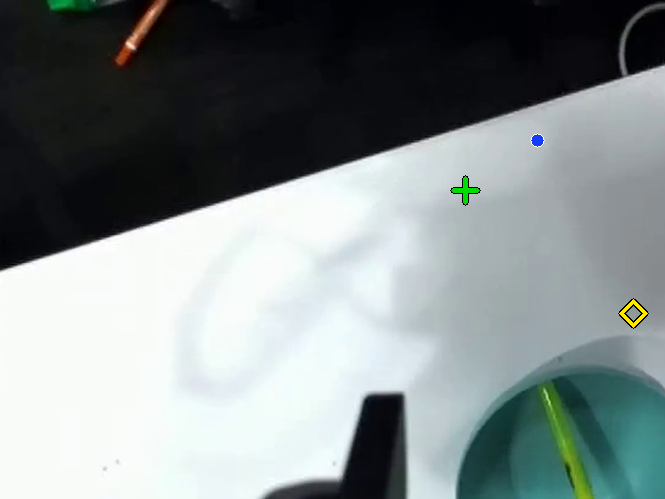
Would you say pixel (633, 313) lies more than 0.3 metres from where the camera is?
yes
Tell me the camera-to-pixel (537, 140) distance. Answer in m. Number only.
0.582
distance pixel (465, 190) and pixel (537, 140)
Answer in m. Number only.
0.058
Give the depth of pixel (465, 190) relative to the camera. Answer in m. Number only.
0.590
